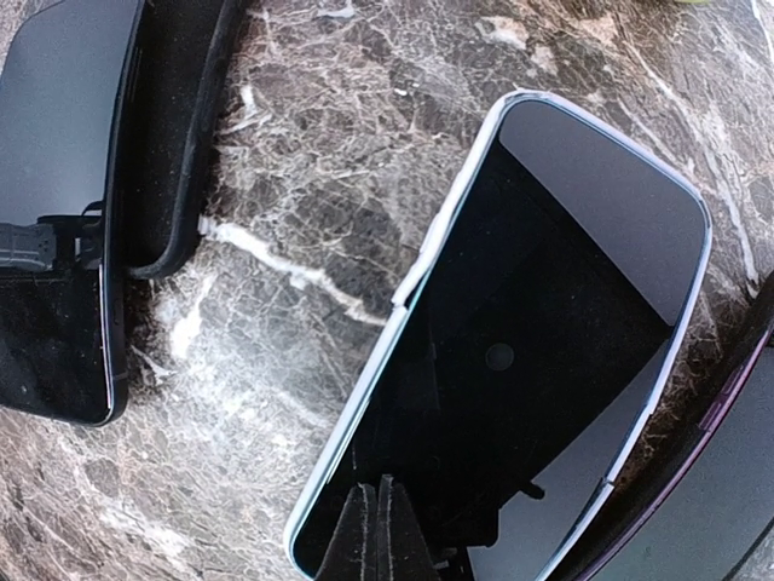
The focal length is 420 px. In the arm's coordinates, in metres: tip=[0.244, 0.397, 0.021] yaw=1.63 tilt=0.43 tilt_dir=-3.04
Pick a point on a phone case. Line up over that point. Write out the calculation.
Phone case: at (426, 258)
Where the gripper would land: (377, 498)
Gap right in the picture: about 0.012 m
Gap up in the picture: about 0.059 m
Picture right, in the arm's axes = (cos(yaw), sin(yaw)) = (cos(1.63), sin(1.63)) = (-0.059, 0.998)
Picture up, in the arm's axes = (-sin(yaw), cos(yaw)) = (-0.998, -0.059)
Move = gap right * picture right + gap up * picture up = 0.012 * (-0.059, 0.998) + 0.059 * (-0.998, -0.059) = (-0.060, 0.008) m
Target = tip + move = (0.244, 0.397) + (-0.060, 0.008) = (0.184, 0.405) m
Length of the move = sqrt((-0.060)^2 + 0.008^2) = 0.061 m
Lined up before the move (within 0.02 m)? 0.061 >= 0.02, so no
